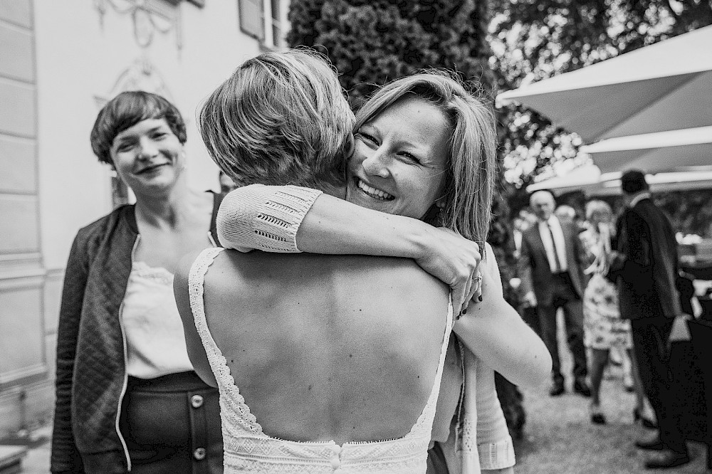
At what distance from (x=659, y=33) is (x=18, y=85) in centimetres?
1473

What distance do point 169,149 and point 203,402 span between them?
2.91ft

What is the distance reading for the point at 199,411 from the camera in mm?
2123

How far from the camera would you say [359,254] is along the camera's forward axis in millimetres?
1236

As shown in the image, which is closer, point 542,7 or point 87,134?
point 87,134

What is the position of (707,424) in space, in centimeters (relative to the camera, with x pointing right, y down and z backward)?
(243, 130, -451)

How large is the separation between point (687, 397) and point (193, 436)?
3982 millimetres

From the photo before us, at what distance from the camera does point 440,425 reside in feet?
4.91

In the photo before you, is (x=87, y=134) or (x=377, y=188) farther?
(x=87, y=134)

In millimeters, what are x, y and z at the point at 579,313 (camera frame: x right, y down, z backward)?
(2483, 849, -7234)

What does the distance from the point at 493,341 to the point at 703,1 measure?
48.2 ft

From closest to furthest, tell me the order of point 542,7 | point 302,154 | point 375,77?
point 302,154 < point 375,77 < point 542,7

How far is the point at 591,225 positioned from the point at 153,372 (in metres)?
8.00

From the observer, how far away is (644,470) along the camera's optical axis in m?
4.98

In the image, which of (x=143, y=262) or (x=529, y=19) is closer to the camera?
(x=143, y=262)

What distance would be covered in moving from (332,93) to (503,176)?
303 cm

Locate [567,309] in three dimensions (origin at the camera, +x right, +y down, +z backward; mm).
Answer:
(2373, 818, -7309)

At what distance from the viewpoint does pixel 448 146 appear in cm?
138

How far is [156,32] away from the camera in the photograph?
18.9 feet

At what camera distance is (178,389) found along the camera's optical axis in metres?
2.14

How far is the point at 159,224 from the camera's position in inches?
92.4

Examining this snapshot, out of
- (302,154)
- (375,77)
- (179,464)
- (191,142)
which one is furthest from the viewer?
(191,142)

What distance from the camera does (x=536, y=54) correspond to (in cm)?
1748
